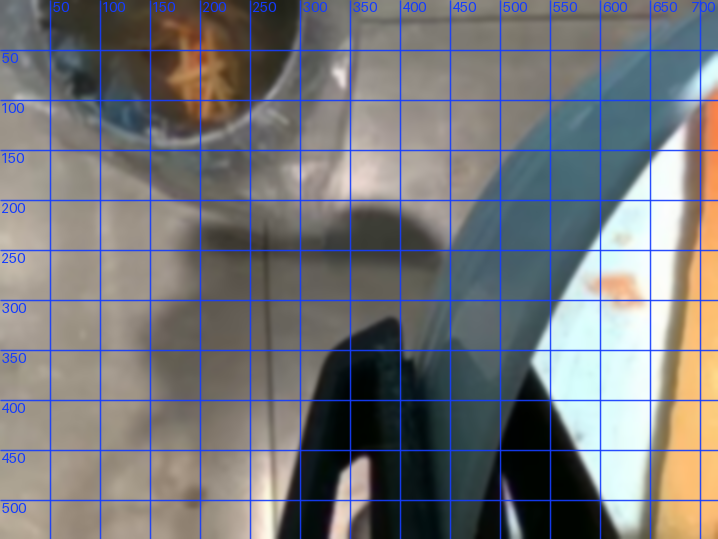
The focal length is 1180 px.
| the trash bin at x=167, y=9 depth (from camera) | 38.4 inches. |
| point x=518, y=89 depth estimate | 45.3 inches. |
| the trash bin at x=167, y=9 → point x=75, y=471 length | 17.7 inches. |
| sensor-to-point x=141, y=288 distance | 44.5 inches. |
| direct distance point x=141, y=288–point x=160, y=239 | 2.0 inches. |
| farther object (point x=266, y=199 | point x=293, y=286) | Point x=293, y=286. |
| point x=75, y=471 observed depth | 44.5 inches. |
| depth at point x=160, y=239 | 44.5 inches. |
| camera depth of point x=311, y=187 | 34.4 inches. |
